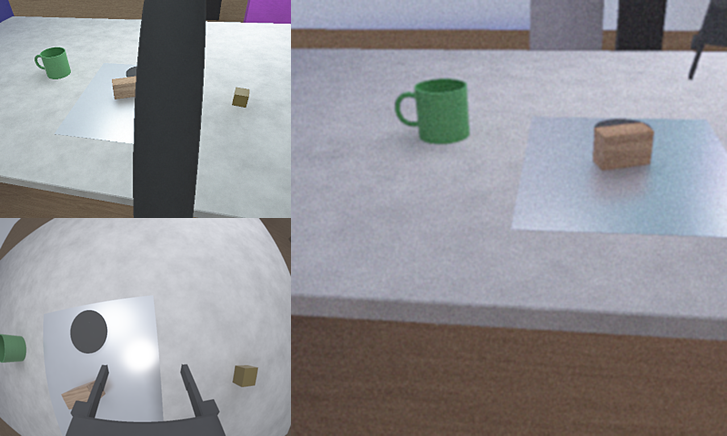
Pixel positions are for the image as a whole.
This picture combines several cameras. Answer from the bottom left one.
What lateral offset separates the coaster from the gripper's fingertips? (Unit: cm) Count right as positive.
-12.3
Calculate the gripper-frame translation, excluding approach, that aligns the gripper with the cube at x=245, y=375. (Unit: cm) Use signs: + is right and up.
(20.0, -5.8)
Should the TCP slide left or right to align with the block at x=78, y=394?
left
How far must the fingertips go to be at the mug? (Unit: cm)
39.9
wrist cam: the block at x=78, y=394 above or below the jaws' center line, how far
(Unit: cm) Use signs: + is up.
-9.4
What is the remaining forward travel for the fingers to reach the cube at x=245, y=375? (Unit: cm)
2.0
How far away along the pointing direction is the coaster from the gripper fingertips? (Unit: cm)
12.7
